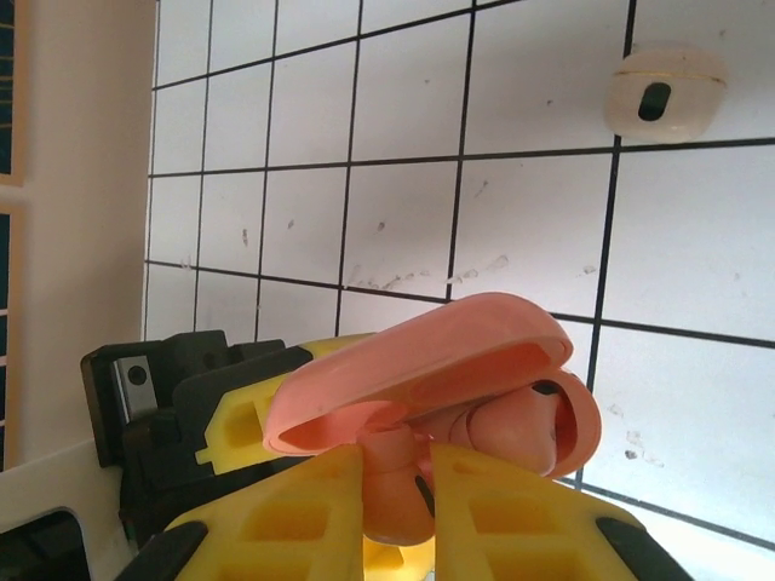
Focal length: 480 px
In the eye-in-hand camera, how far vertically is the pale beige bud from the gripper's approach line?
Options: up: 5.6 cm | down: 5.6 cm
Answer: up: 5.6 cm
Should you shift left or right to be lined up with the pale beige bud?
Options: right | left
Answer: right
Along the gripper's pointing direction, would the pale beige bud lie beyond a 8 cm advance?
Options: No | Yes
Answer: Yes
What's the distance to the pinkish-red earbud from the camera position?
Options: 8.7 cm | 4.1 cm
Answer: 8.7 cm
